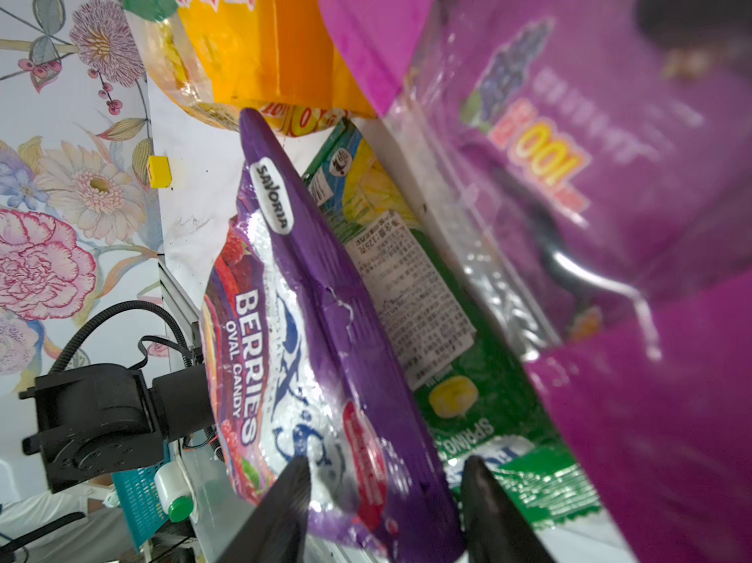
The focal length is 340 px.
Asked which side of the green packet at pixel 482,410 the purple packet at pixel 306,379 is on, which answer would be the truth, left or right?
left
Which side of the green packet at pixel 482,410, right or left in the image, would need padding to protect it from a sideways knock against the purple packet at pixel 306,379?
left
